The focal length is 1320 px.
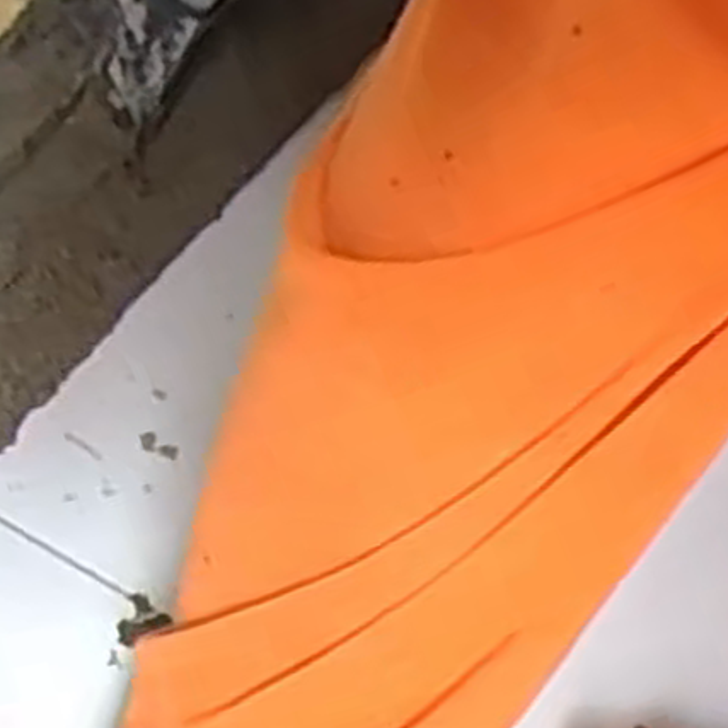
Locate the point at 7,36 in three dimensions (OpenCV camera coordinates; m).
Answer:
(-0.129, -0.118, 0.480)

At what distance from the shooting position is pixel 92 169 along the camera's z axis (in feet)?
1.52

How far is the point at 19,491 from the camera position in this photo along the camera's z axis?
0.41 m

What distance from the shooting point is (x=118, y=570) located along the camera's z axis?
15.67 inches

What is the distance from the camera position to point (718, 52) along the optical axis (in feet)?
0.60

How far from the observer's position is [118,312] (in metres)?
0.45

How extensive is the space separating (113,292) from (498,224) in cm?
27.0

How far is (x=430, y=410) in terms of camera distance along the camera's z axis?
219mm

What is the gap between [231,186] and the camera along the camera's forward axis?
47.8 cm

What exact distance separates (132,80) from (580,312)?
11.59 inches

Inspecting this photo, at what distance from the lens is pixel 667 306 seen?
0.21m

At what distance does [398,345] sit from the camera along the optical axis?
0.706 feet

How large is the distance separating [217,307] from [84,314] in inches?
1.76

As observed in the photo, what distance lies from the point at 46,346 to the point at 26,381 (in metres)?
0.01

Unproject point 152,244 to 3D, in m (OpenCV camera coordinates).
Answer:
(-0.074, -0.042, 0.461)

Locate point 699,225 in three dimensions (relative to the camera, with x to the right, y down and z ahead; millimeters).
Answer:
(51, -21, 199)

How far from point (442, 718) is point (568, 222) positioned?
0.348 feet
